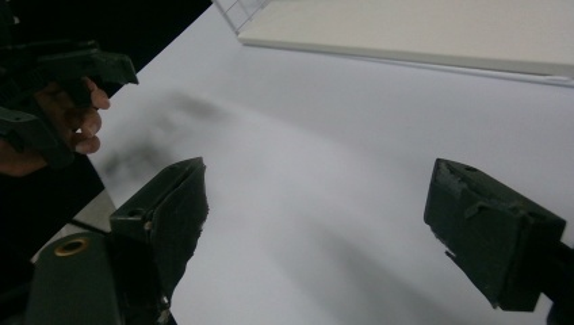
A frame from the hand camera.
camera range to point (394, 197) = 18 cm
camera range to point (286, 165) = 23 cm
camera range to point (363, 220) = 18 cm
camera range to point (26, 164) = 29 cm
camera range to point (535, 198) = 14 cm
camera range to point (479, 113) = 18 cm
